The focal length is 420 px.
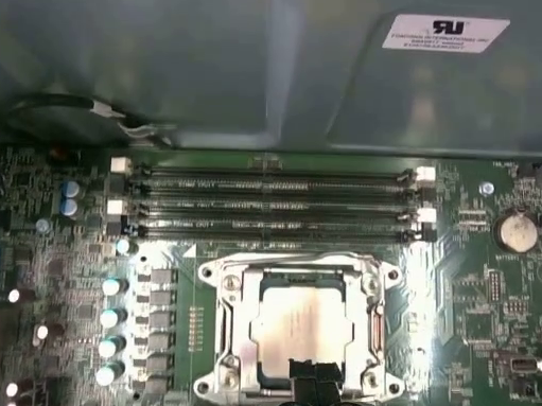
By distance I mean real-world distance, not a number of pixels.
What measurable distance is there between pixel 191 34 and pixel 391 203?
5.40 inches

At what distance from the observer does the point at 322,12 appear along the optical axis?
11.0cm

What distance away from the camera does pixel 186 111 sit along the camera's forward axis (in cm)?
18.6

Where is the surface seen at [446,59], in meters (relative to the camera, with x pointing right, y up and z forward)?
(0.055, 0.045, 0.130)

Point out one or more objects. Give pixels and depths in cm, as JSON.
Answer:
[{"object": "round silver coin battery", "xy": [514, 231], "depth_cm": 21.5}, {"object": "cpu", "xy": [302, 327], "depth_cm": 20.3}]

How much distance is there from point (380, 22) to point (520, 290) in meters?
0.17

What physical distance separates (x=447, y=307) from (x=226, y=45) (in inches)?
6.70

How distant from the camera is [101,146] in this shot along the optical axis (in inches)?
8.84

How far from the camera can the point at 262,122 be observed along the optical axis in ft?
0.63

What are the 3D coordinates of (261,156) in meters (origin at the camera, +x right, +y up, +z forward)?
(-0.005, 0.025, 0.225)

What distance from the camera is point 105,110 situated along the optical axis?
0.18 m

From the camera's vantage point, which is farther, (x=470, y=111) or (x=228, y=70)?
(x=470, y=111)

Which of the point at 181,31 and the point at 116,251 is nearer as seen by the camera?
the point at 181,31

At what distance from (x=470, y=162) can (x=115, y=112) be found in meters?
0.18

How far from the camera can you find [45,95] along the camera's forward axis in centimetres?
16.4

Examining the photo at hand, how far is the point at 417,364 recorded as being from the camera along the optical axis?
0.21 metres

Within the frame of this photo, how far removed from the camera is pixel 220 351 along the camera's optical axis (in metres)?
0.20

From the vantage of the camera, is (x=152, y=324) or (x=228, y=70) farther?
(x=152, y=324)
